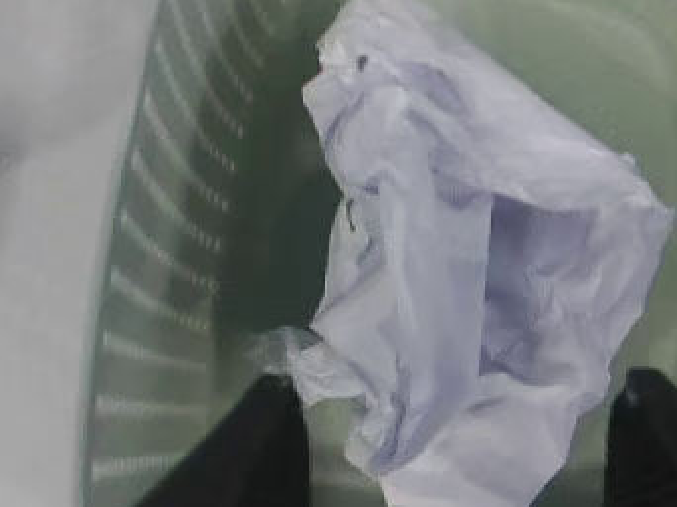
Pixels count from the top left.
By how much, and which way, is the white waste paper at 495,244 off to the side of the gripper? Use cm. Right 1.1 cm.
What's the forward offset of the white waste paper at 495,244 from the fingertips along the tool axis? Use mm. Approximately 90 mm.
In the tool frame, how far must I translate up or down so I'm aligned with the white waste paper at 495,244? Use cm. Down 2.5 cm.
